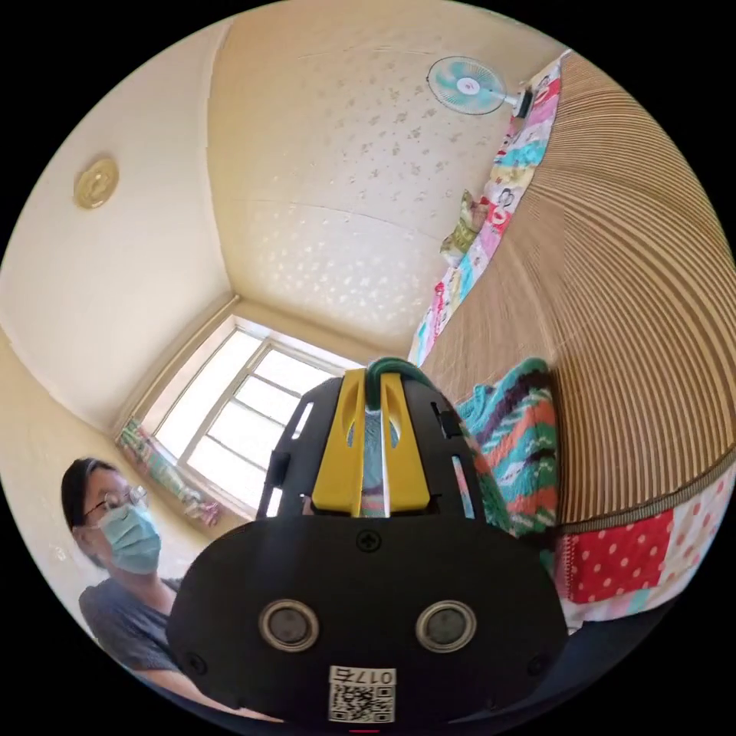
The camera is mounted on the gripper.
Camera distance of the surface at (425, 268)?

166.2cm

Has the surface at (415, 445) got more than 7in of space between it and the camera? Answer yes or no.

No

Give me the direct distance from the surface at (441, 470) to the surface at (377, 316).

231.5cm

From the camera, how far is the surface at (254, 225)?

184.0cm

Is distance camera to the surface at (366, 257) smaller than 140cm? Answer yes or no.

No

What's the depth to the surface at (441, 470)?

6.7cm

